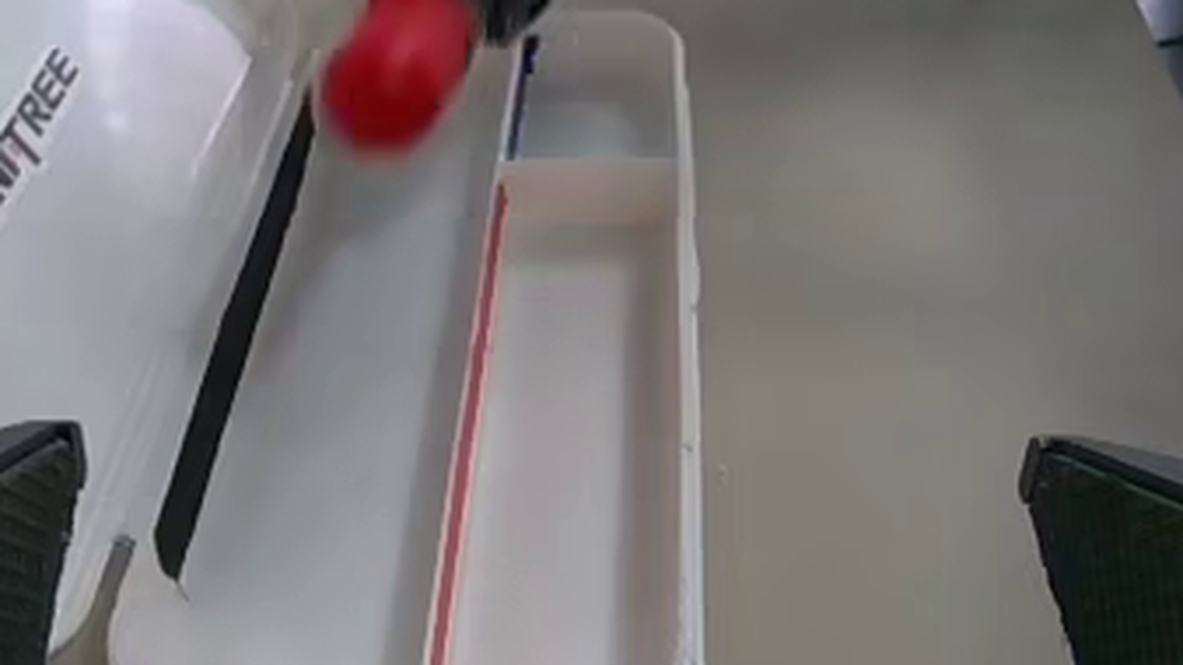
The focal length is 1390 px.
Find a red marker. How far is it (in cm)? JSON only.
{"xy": [400, 68], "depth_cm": 22.0}
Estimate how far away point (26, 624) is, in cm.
9.0
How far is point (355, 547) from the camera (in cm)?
22.3
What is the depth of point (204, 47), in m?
0.280
